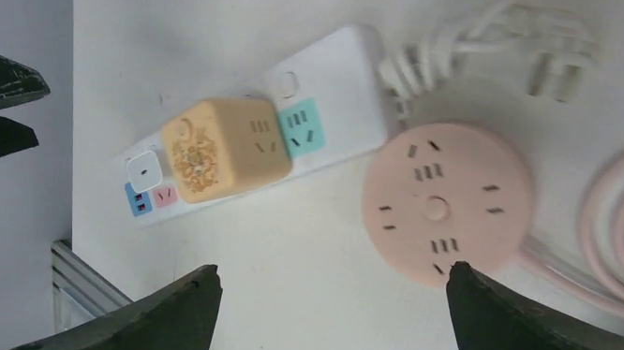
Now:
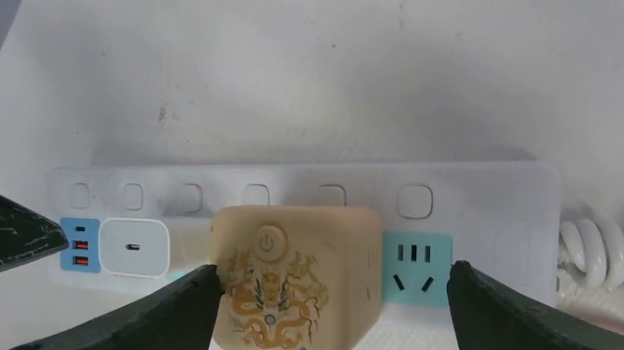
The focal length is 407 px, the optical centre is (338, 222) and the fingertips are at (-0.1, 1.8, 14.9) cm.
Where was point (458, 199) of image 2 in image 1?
[309, 72]
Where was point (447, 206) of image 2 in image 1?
[304, 79]
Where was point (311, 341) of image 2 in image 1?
[218, 175]
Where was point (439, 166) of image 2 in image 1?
[294, 55]
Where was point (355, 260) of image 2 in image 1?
[231, 124]
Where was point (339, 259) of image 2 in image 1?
[214, 123]
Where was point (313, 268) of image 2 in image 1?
[205, 133]
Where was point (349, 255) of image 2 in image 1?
[222, 120]
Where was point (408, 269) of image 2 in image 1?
[297, 130]
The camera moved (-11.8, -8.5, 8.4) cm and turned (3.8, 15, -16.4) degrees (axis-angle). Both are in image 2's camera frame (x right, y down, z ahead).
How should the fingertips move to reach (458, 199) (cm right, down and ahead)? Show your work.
Match in image 1: (309, 72)
Lens distortion: small
Corrected for the turn = (309, 72) rotated by (-3.8, -15, 16.4) degrees = (243, 79)
Shift in x = 243 - 458 = -215 px
Pixels from centre = 243 - 338 = -95 px
Depth = (focal length * move right - pixels from centre * move ahead) / shift = (407 * (-11.8) - (-95) * 8.4) / (-215) = (-4802.6 - (-798)) / (-215) = -4004.6 / (-215) = 18.6 cm
Right of the camera = (x - centre x) * depth / focal length = (458 - 338) * 18.6 / 407 = 5.5 cm
Down from the camera = (y - centre y) * depth / focal length = (199 - 222) * 18.6 / 407 = -1.1 cm
Offset = (right, down, depth) - fingertips = (5.5, -1.1, 18.6) - (-0.1, 1.8, 14.9) = (5.6, -2.9, 3.7) cm
Between the fingers? no
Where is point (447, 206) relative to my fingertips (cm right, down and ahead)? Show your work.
Match in image 1: (304, 79)
Lens distortion: small
Corrected for the turn = (304, 79) rotated by (-3.8, -15, 16.4) degrees = (235, 84)
Shift in x = 235 - 447 = -212 px
Pixels from centre = 235 - 338 = -103 px
Depth = (focal length * move right - pixels from centre * move ahead) / shift = (407 * (-11.8) - (-103) * 8.4) / (-212) = (-4802.6 - (-865.2)) / (-212) = -3937.4 / (-212) = 18.6 cm
Right of the camera = (x - centre x) * depth / focal length = (447 - 338) * 18.6 / 407 = 5.0 cm
Down from the camera = (y - centre y) * depth / focal length = (206 - 222) * 18.6 / 407 = -0.7 cm
Offset = (right, down, depth) - fingertips = (5.0, -0.7, 18.6) - (-0.1, 1.8, 14.9) = (5.1, -2.5, 3.7) cm
Between the fingers? no
